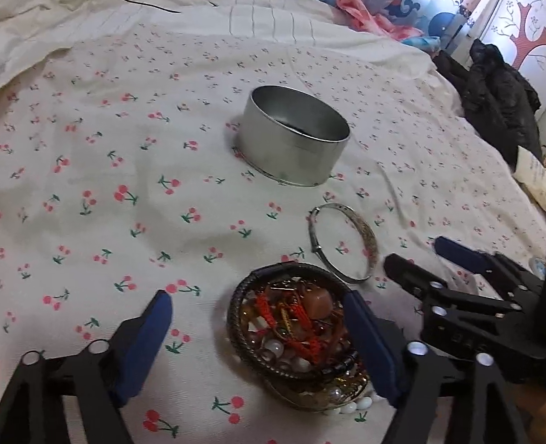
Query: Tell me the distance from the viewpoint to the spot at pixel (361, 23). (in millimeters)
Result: around 700 millimeters
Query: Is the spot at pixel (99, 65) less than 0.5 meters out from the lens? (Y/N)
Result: Y
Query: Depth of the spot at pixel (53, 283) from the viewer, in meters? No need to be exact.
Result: around 0.11 meters
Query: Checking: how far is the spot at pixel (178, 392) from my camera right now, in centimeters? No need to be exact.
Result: around 10 centimeters
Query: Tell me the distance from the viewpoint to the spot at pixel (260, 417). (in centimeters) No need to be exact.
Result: around 10 centimeters
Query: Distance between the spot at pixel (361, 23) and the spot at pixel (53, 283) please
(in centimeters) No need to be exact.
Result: around 105 centimeters
